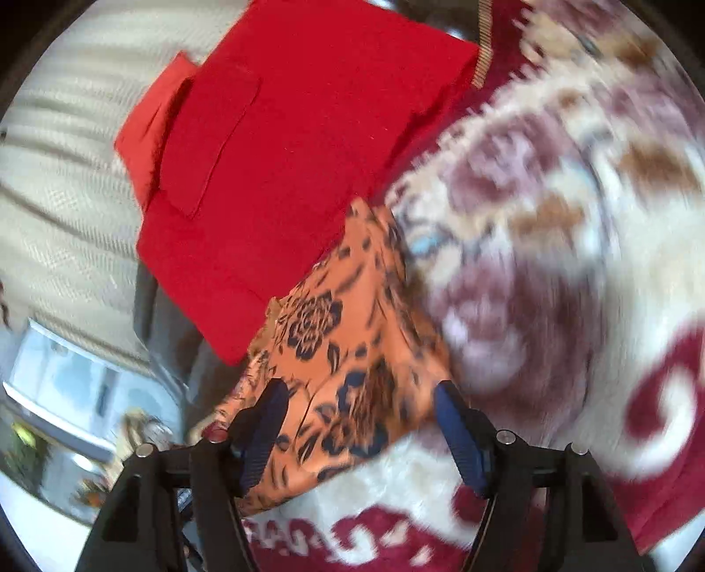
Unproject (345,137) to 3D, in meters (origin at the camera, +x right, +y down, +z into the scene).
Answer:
(-0.012, -0.243, 0.342)

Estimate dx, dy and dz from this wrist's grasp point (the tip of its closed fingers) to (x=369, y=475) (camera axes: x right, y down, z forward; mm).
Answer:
(11, 98, 53)

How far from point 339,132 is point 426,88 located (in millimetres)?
145

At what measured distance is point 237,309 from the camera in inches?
21.75

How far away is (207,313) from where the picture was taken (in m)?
0.587

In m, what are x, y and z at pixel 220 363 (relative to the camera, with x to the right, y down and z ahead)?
(-0.361, 0.161, 0.658)

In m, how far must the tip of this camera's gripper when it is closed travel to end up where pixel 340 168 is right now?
0.336

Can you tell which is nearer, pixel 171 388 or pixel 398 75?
pixel 398 75

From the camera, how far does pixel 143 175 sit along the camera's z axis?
0.494 metres

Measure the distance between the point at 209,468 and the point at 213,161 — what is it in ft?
1.828

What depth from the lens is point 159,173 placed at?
50.2 cm

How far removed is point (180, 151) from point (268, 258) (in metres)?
0.356

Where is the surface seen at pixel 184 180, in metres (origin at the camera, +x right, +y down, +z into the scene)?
(-0.384, -0.281, 0.481)

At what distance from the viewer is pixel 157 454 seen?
6.2 centimetres

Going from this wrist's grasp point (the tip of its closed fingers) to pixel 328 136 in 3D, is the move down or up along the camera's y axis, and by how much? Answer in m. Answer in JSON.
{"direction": "up", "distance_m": 0.288}

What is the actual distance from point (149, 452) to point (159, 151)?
709mm

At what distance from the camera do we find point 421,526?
5.04 inches

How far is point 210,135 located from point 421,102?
1.343 ft

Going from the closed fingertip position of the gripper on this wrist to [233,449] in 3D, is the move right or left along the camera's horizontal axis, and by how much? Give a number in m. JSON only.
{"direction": "left", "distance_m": 0.040}

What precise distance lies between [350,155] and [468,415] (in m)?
0.372

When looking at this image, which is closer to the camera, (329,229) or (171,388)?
(329,229)

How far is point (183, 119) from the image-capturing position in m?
0.413

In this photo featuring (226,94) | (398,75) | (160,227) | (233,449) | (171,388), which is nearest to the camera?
(233,449)

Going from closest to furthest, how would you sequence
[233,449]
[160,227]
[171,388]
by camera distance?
[233,449], [160,227], [171,388]

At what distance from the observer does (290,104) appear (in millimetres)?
343

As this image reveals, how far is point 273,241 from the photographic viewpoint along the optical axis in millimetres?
460

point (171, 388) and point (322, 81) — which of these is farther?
point (171, 388)
